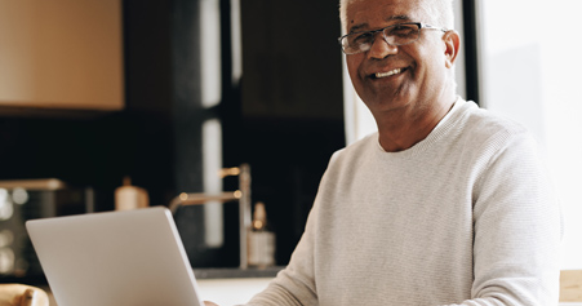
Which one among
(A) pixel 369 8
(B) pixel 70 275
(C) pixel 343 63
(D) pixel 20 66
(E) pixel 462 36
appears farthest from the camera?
(D) pixel 20 66

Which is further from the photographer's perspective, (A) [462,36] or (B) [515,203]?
(A) [462,36]

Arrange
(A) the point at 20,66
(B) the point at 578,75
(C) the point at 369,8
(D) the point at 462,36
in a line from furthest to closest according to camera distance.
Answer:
(A) the point at 20,66 → (D) the point at 462,36 → (B) the point at 578,75 → (C) the point at 369,8

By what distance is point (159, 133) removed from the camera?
3711 millimetres

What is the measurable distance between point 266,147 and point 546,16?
4.69 feet

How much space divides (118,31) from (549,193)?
3.19 m

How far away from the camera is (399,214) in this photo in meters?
1.46

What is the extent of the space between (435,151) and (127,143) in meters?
2.90

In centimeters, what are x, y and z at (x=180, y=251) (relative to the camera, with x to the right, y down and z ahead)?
(-13, 11, 93)

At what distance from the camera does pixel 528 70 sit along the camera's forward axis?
8.26 feet

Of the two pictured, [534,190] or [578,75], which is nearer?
[534,190]

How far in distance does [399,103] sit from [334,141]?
176cm

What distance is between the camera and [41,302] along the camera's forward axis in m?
1.53

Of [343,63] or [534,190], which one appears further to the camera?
[343,63]

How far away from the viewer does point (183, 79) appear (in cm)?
359

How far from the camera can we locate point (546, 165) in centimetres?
131

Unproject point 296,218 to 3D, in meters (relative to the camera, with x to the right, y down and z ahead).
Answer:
(0.02, 0.27, 3.36)

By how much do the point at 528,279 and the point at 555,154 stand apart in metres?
1.37

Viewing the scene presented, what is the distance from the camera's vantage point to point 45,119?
4226 mm

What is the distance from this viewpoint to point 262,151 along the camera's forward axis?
137 inches

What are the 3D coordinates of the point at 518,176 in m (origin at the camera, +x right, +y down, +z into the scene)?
(0.36, 0.04, 1.25)

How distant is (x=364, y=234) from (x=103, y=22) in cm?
289

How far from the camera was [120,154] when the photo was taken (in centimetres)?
418
